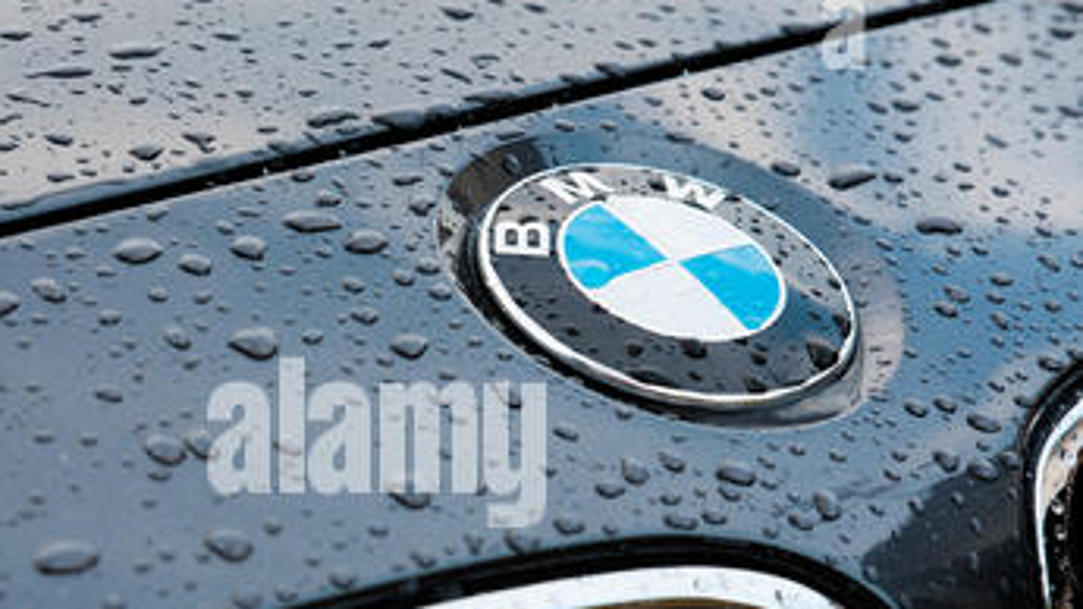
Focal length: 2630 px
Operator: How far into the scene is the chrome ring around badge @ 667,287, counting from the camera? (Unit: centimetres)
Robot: It's about 54.2cm away.
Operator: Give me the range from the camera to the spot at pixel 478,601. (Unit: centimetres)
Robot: It's roughly 48.6cm from the lens.
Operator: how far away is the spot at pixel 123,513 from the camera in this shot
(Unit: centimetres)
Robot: Roughly 47.9cm from the viewpoint.
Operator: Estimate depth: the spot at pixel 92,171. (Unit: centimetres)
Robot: Depth: 53.6cm.
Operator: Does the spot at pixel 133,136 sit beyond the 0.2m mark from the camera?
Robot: yep
